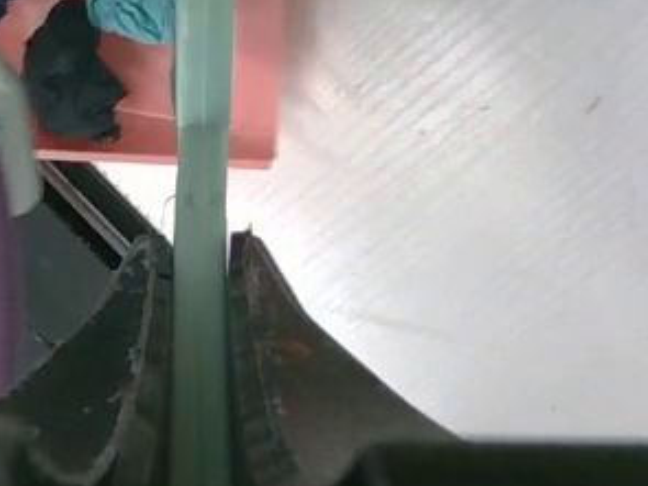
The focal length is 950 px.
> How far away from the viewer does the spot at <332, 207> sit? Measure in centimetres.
36.6 cm.
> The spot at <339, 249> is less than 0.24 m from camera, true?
No.
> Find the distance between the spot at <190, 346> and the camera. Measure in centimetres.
10.1 cm.
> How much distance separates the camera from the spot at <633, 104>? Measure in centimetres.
31.2 cm.
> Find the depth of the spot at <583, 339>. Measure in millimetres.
359 mm.
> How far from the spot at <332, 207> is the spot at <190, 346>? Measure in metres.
0.267 m.
